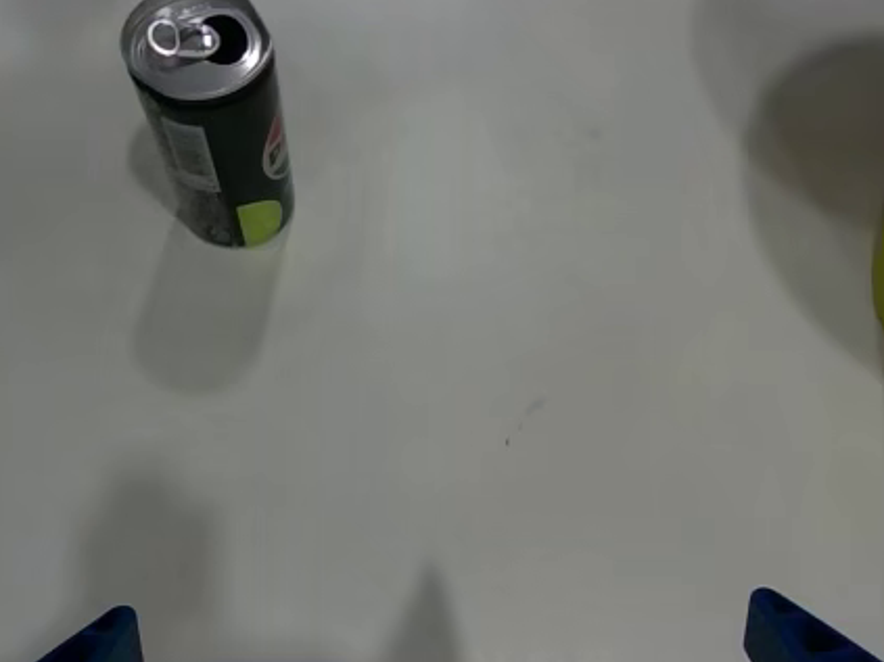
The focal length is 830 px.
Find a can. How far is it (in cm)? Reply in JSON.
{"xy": [205, 76], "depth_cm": 27.9}
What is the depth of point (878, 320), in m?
0.392
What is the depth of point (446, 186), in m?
0.391
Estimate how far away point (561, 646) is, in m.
0.322
